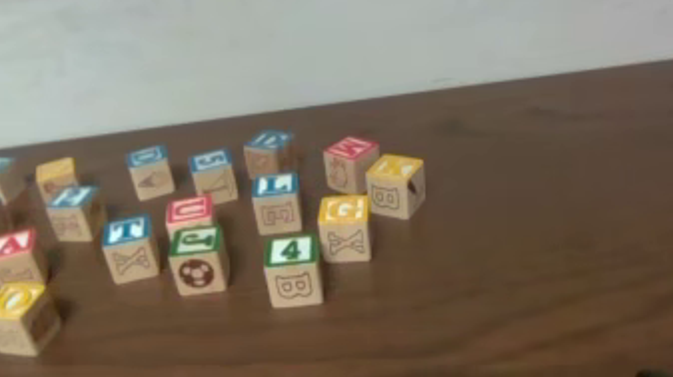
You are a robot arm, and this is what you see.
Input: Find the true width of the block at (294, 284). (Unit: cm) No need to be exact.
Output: I'd estimate 3 cm.
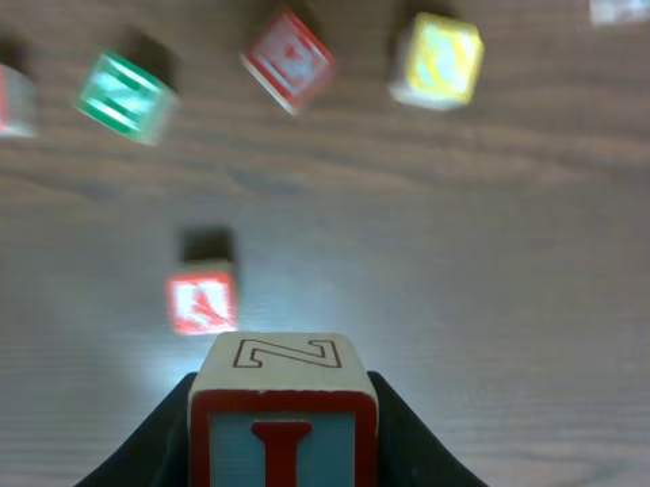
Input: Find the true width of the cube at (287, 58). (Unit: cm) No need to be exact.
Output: I'd estimate 3 cm.
